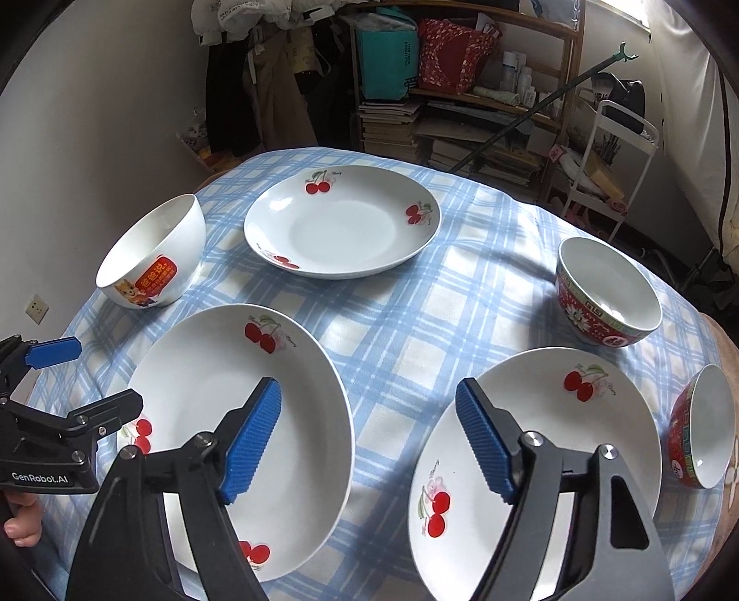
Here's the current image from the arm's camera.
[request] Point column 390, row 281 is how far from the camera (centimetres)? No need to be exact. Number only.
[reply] 23
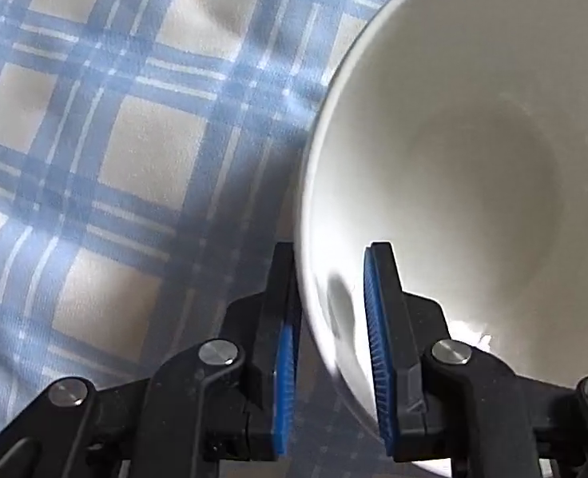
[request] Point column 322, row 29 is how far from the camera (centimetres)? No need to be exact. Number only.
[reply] 15
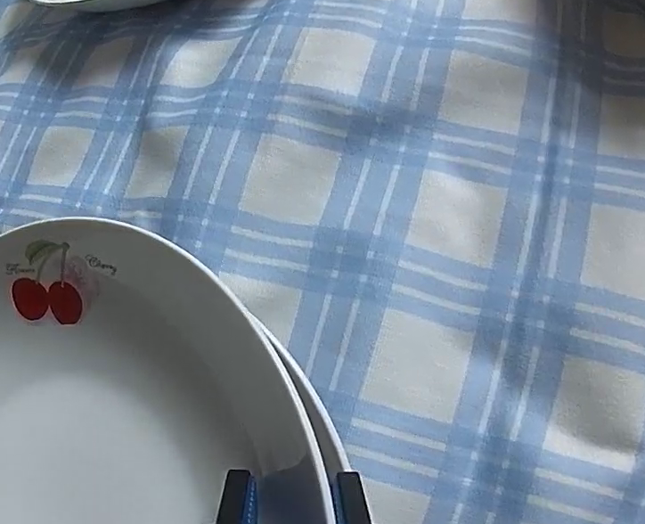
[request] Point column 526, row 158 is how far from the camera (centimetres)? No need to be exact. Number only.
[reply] 17
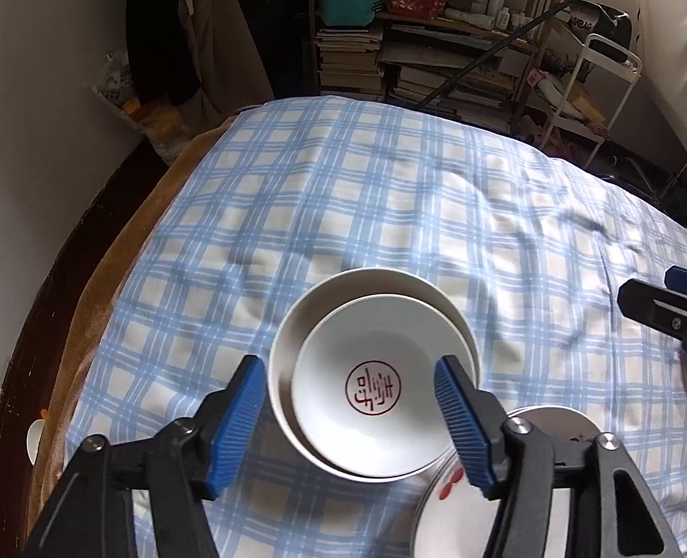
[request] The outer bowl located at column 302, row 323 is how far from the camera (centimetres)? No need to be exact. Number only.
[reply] 20
